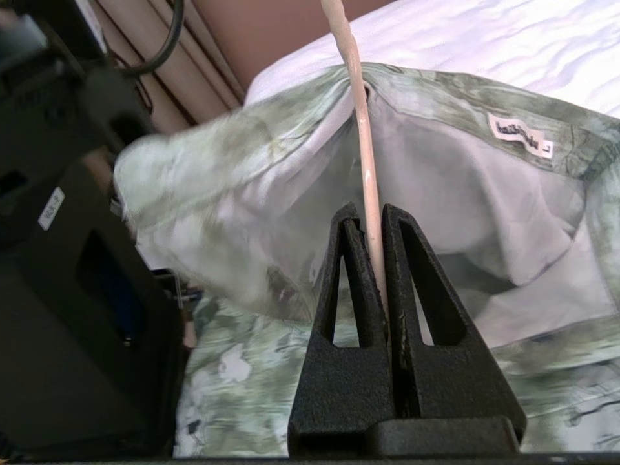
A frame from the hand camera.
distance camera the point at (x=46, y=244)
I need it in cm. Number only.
31.6
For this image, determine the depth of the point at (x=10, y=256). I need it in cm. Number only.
28.7
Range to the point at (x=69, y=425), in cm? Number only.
40.3
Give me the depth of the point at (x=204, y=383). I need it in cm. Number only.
42.1
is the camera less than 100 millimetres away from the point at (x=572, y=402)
nope
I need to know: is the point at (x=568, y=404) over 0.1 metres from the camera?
yep
